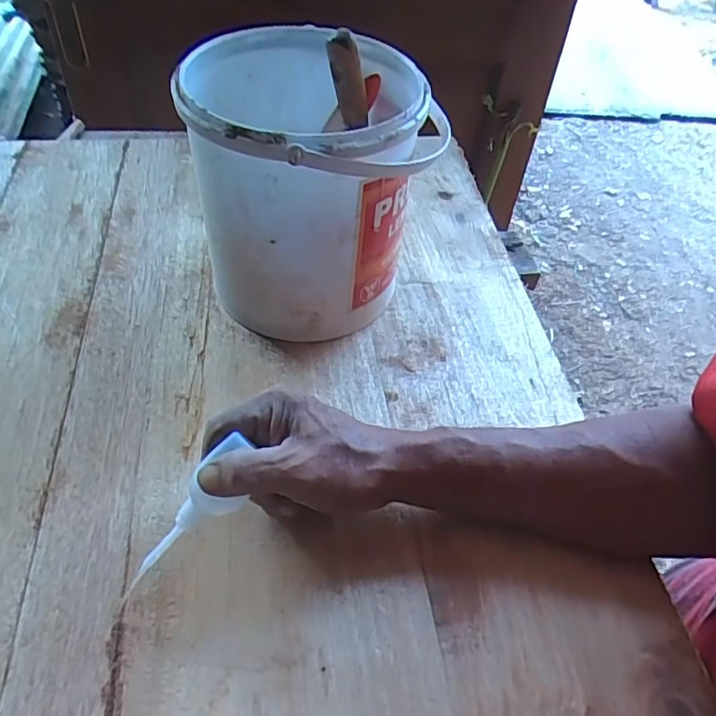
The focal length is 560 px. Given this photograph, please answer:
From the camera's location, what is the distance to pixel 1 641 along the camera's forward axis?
33.0 cm

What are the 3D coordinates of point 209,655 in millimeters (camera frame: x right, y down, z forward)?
(-88, 176, 333)

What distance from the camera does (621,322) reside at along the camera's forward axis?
181.6 cm

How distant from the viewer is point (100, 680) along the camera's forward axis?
1.053 ft

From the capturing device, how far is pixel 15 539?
0.369 metres

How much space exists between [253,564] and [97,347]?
23.6 cm

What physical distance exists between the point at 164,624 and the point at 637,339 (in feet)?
5.720

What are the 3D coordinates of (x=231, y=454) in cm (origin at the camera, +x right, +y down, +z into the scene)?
(-7.4, 5.7, 33.0)

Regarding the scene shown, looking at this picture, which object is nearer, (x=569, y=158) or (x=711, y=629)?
(x=711, y=629)

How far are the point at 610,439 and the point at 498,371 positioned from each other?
13.9 centimetres

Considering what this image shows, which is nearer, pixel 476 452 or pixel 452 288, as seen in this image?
pixel 476 452

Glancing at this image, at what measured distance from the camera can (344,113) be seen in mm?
460

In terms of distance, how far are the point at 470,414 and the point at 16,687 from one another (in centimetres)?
34.6

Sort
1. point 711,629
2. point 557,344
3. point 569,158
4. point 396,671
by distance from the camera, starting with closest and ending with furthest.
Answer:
point 396,671 < point 711,629 < point 557,344 < point 569,158

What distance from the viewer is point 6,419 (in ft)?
1.401

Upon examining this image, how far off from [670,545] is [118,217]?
0.570 m

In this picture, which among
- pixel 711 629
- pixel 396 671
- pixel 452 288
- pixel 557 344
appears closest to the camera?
pixel 396 671

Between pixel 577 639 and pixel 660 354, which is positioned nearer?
pixel 577 639

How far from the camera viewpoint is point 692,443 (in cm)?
34.8

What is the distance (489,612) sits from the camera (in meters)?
0.357

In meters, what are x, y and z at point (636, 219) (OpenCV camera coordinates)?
(1.103, -0.549, 2.231)

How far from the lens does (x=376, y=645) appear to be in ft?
1.123

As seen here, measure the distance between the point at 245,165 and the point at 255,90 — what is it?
0.156m
